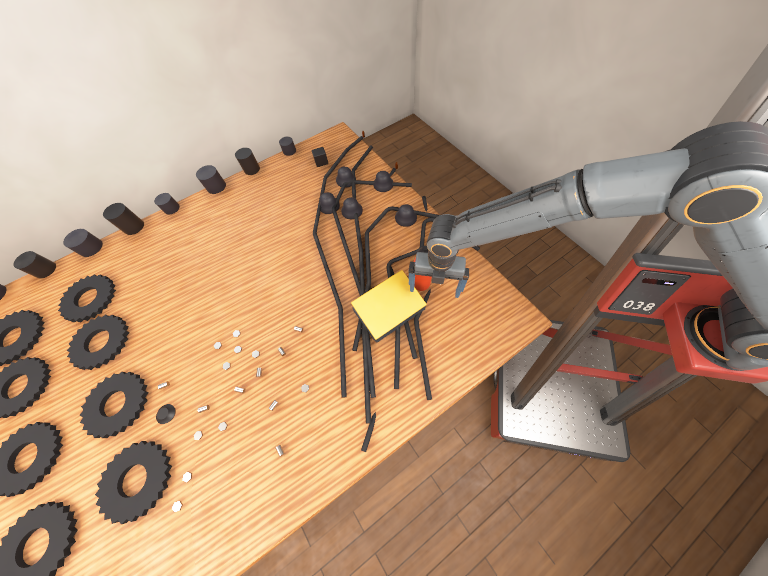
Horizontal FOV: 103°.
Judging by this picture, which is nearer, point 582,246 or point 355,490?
point 355,490

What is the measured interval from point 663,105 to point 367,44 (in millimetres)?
1683

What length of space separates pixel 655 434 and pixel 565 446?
55.7 cm

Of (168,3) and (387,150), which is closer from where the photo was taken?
(168,3)

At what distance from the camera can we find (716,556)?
125.7cm

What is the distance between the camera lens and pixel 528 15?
148.2 centimetres

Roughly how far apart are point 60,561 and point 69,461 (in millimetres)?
234

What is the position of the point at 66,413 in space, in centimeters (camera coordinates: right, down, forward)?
(-96.5, 38.1, 93.0)

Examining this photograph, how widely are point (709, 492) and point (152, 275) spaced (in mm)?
2502

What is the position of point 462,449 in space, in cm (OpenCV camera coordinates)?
(38.0, 78.1, 147.9)

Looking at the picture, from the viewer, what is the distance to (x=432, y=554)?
1.307m

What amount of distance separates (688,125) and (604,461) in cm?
148.1

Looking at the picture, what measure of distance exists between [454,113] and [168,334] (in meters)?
2.258

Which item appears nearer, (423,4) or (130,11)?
(130,11)

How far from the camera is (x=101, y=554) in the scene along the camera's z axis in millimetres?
768

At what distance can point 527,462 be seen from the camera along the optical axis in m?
1.441

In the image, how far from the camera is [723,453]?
1.416 metres

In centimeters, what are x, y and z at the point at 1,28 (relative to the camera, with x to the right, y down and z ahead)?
(-144.8, -98.3, 115.8)

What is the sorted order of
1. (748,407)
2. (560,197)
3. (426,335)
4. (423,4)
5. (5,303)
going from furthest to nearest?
(423,4), (748,407), (5,303), (426,335), (560,197)

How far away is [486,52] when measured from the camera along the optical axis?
5.813ft

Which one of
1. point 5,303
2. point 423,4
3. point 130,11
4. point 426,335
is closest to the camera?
point 426,335

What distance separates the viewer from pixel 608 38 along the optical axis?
1277 mm

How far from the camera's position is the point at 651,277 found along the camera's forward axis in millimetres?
688
